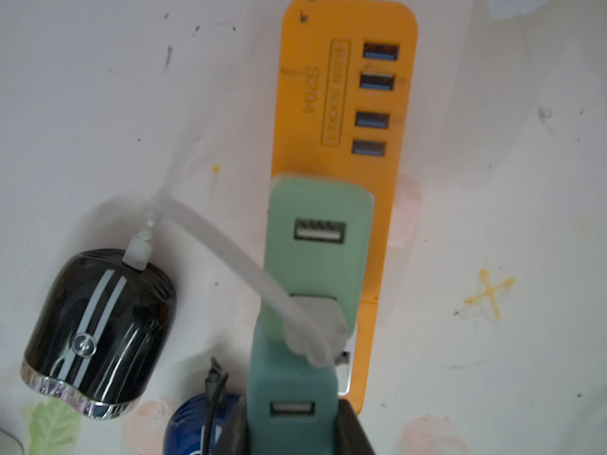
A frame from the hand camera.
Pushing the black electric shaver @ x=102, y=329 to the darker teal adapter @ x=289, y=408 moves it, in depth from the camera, closer
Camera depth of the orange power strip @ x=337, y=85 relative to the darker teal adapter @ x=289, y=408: farther.
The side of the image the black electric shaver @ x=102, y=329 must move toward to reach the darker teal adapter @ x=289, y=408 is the right.
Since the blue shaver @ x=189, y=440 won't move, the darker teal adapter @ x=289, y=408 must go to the left in the image to meet it.
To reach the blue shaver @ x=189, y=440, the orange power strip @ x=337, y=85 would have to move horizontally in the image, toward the left.
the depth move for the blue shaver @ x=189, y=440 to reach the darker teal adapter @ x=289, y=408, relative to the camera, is closer
